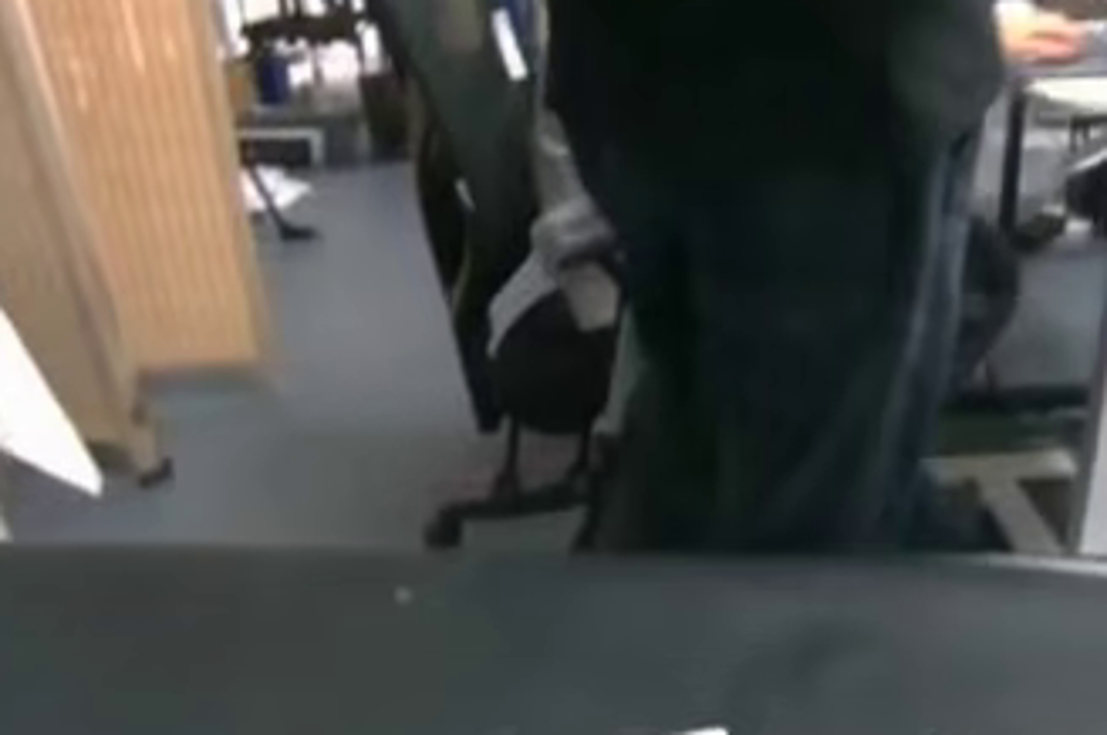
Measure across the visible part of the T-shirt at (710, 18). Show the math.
Real size ≈ 29.9 cm
Edge pixels: (551, 18), (990, 18)
Apparent size = 990 − 551 = 439 px
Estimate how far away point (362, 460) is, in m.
2.28
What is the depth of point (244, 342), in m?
2.49
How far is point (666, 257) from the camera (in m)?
0.83
